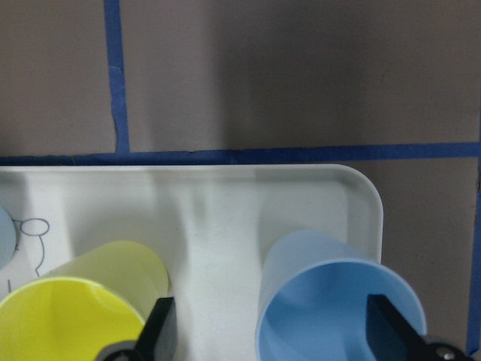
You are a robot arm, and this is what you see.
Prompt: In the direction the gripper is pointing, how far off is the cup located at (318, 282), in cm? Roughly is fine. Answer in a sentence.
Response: The approach-axis offset between the TCP and the cup located at (318, 282) is 7 cm.

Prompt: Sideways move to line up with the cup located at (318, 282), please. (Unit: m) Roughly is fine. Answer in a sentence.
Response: Centering the tool tip on the cup located at (318, 282) calls for a sideways translation of 0.04 m to the right.

